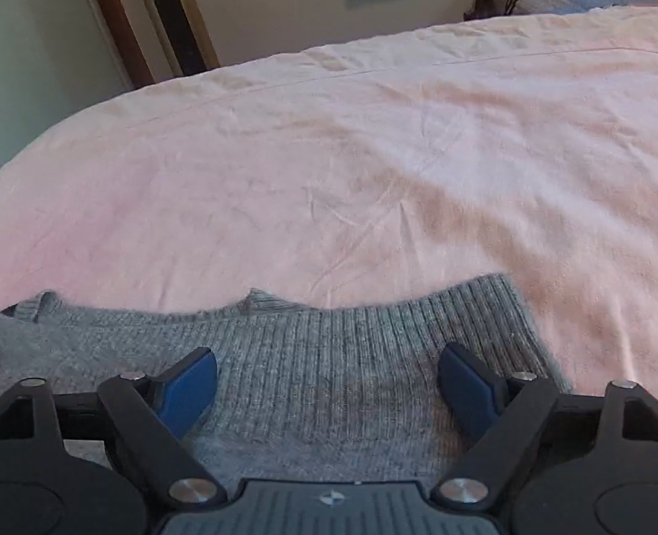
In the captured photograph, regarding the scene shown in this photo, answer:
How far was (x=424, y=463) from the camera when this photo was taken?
0.108 metres

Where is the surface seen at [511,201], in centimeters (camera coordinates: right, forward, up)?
(8.7, 20.6, 3.1)

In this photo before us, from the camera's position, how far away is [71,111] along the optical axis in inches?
43.24

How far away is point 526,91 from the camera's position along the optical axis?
0.949 ft

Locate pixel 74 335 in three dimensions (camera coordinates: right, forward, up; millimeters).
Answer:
(-116, 187, -32)

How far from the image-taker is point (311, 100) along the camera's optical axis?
14.84 inches

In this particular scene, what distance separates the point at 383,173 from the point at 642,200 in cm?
14.3

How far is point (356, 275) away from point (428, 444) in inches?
3.99

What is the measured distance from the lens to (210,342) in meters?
0.163

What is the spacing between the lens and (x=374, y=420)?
12.2 centimetres

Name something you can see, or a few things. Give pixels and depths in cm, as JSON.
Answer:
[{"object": "bed", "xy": [460, 143], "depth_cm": 26.1}]

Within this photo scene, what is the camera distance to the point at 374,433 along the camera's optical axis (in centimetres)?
11.9

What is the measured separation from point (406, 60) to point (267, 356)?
357mm

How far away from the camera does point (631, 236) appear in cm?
16.3

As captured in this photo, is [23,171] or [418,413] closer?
[418,413]

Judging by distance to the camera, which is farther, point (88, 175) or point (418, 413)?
point (88, 175)

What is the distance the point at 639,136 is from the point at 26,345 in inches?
13.57

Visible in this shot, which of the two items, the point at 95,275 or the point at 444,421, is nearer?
the point at 444,421
